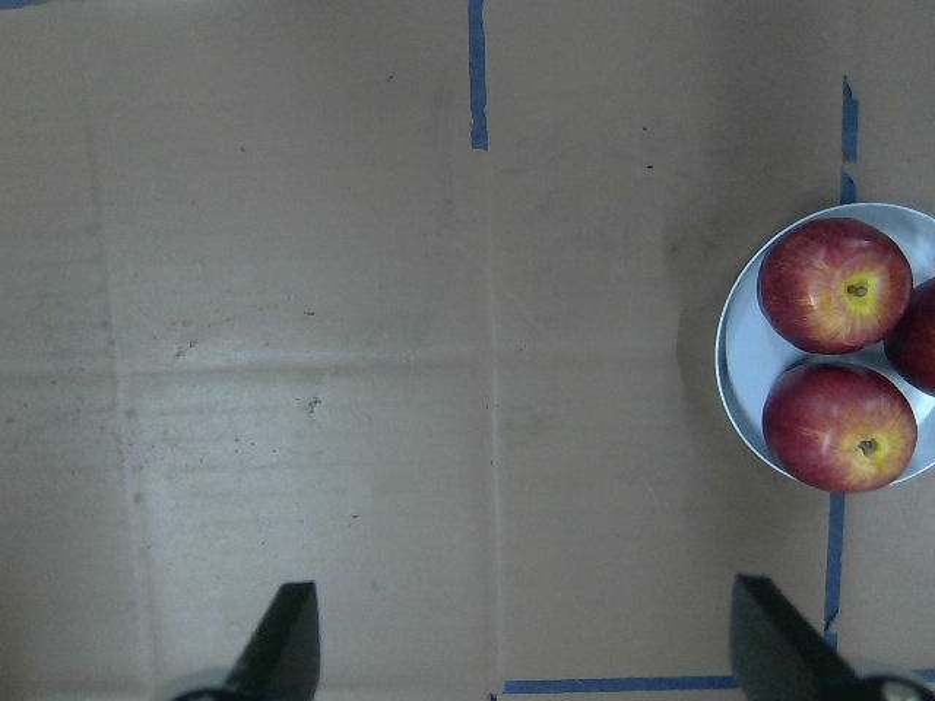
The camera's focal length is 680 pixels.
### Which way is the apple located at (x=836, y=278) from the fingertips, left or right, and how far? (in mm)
right by 187 millimeters

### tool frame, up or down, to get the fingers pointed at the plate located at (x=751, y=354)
up

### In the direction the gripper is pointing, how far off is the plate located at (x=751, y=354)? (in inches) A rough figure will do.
11 inches

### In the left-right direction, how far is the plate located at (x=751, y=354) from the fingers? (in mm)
right by 167 millimeters

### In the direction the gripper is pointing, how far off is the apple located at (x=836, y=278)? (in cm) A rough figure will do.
22 centimeters

